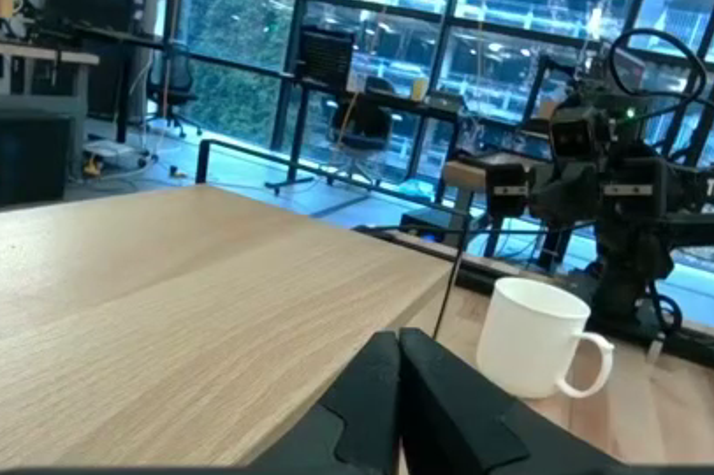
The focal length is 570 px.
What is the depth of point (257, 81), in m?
4.70
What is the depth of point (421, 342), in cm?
9.7
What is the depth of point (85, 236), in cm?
27.3
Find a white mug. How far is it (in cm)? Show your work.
Pixel: (533, 335)
Edge pixels: (534, 399), (561, 291)
Size in the image = √((561 − 534)² + (399 − 291)²) = 111 px
Physical size ≈ 10.4 cm
Distance from the camera = focal length × physical size ÷ size in the image = 570 × 10.4 ÷ 111 = 53.4 cm
